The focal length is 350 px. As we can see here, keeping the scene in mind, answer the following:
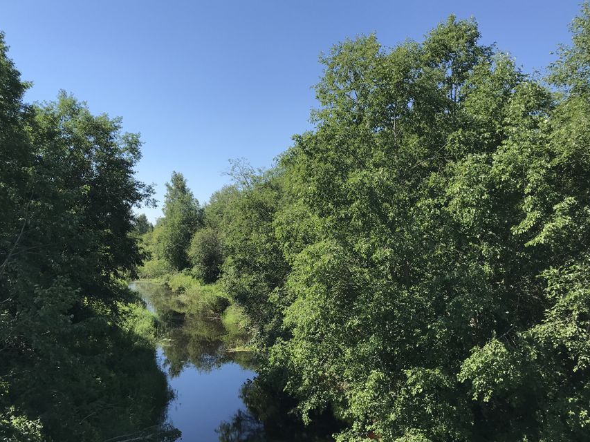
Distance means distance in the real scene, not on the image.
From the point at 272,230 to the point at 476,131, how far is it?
17482mm

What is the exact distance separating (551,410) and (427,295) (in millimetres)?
4246

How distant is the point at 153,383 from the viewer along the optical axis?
745 inches

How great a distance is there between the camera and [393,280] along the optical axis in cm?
1222

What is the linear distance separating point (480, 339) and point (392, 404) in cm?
351

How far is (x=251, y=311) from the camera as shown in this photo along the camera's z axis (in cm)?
2700

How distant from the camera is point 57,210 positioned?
10.5 meters

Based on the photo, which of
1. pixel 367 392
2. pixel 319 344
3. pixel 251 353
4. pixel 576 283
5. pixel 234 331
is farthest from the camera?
pixel 234 331

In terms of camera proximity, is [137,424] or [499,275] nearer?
[499,275]

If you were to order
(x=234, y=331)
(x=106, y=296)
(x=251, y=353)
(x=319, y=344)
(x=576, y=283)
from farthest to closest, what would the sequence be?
(x=234, y=331), (x=251, y=353), (x=106, y=296), (x=319, y=344), (x=576, y=283)

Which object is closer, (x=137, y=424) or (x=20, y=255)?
(x=20, y=255)

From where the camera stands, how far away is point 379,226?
1163cm

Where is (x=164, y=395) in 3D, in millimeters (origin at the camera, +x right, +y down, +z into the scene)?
(-7220, 9644, 19311)

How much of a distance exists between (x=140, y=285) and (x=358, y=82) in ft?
207

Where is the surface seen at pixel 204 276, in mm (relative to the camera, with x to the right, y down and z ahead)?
(-13632, 8363, 52618)

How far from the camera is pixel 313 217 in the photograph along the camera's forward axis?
45.5ft

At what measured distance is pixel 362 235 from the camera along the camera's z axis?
38.5 ft

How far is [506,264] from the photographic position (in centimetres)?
1097

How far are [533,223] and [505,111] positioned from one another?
4.26m

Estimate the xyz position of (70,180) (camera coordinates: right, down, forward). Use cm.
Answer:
(-1180, -214, 1840)

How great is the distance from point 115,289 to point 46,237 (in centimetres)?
1073

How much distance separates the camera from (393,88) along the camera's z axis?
41.2ft

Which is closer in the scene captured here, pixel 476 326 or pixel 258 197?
pixel 476 326
